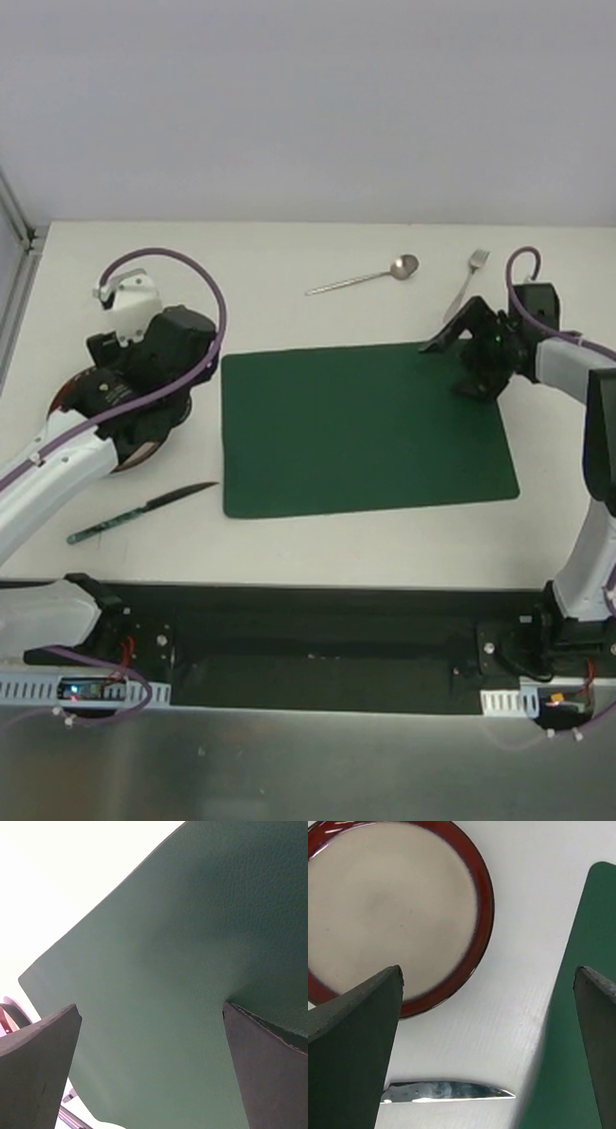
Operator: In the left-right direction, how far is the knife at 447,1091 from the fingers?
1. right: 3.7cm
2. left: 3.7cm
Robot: 2
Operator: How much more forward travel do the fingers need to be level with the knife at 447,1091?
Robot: 1.6cm
